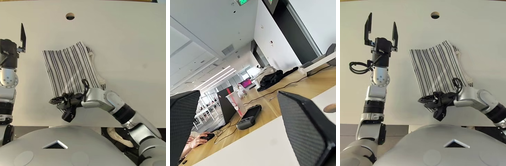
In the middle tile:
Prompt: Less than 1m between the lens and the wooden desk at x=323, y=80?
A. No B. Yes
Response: B.

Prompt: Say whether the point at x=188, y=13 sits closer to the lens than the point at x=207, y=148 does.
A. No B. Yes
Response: A.

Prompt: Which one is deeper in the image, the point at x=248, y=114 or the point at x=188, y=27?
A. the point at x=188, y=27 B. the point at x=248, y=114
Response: A.

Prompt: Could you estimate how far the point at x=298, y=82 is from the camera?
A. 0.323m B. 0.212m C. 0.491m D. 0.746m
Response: D.

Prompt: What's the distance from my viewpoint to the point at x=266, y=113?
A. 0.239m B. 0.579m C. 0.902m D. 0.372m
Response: B.

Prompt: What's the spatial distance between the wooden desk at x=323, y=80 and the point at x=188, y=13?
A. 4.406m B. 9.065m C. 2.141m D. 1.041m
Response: C.

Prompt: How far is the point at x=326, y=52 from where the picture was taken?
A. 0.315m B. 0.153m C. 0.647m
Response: C.

